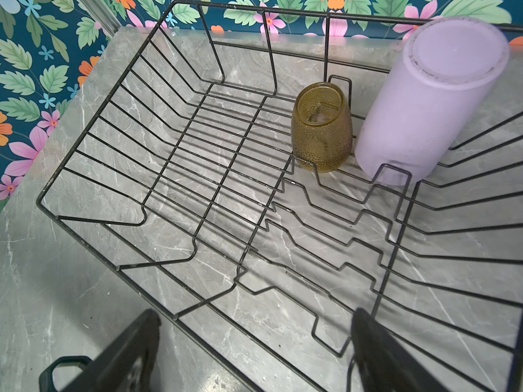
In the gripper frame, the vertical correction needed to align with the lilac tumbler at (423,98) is 0.068 m up.
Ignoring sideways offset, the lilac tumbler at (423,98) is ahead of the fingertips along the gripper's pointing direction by 0.108 m.
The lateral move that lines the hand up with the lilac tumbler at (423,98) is 0.122 m to the right.
